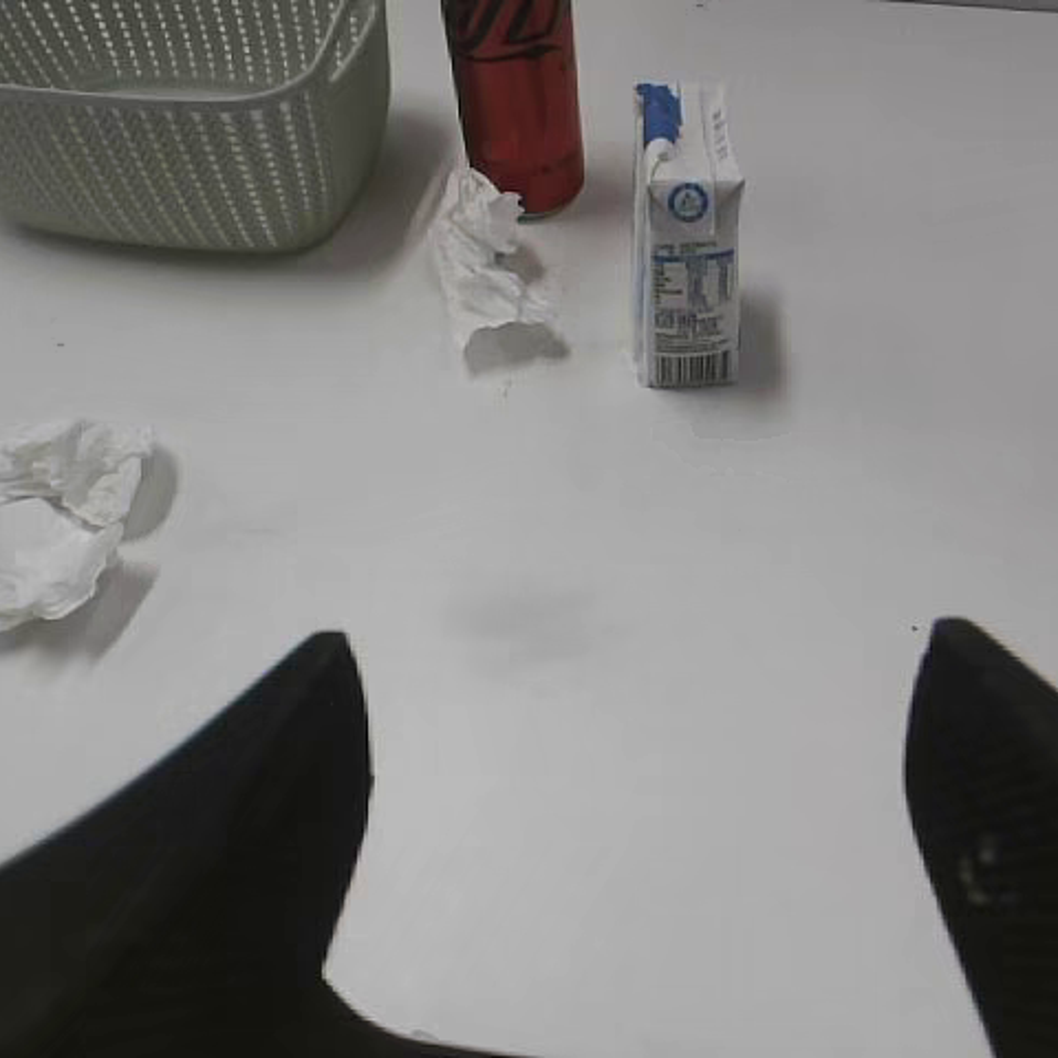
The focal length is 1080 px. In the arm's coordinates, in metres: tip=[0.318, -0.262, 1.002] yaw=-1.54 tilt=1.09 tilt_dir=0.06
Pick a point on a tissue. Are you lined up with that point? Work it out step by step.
Tissue: at (477, 225)
Where the gripper would land if lowered straight down: below the picture
Error right in the picture ≈ -0.079 m
Error up in the picture ≈ 0.333 m
Picture right, in the arm's axes = (cos(yaw), sin(yaw)) = (cos(-1.54), sin(-1.54)) = (0.031, -1.000)
Picture up, in the arm's axes = (-sin(yaw), cos(yaw)) = (1.000, 0.031)
Move = error right × picture right + error up × picture up = -0.079 × (0.031, -1.000) + 0.333 × (1.000, 0.031) = (0.331, 0.089) m
Goal = tip + move = (0.318, -0.262) + (0.331, 0.089) = (0.649, -0.173) m
Length of the move = √(0.331² + 0.089²) = 0.343 m
Lined up (within 0.02 m)? 0.343 ≥ 0.02, so no
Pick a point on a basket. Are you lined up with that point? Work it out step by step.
Basket: at (148, 122)
Where the gripper would land if lowered straight down: below the picture
Error right in the picture ≈ -0.200 m
Error up in the picture ≈ 0.333 m
Picture right, in the arm's axes = (cos(yaw), sin(yaw)) = (cos(-1.54), sin(-1.54)) = (0.031, -1.000)
Picture up, in the arm's axes = (-sin(yaw), cos(yaw)) = (1.000, 0.031)
Move = error right × picture right + error up × picture up = -0.200 × (0.031, -1.000) + 0.333 × (1.000, 0.031) = (0.327, 0.210) m
Goal = tip + move = (0.318, -0.262) + (0.327, 0.210) = (0.645, -0.052) m
Length of the move = √(0.327² + 0.210²) = 0.389 m
Lined up (within 0.02 m)? 0.389 ≥ 0.02, so no
